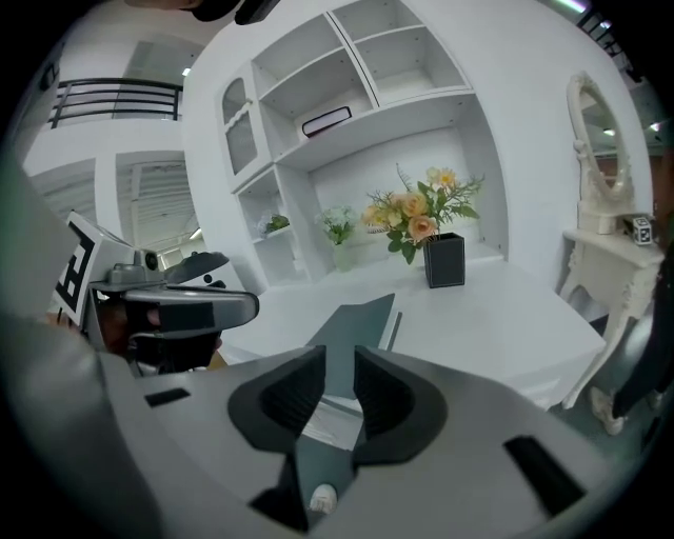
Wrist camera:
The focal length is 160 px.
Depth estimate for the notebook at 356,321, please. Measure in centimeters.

30.5

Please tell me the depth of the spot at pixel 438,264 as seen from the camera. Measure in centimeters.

33.8

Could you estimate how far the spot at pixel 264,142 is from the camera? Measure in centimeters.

47.4

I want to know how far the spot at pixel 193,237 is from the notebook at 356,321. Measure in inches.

235.5

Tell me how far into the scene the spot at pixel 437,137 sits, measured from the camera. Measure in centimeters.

46.7

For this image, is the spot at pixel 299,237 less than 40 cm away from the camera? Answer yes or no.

No

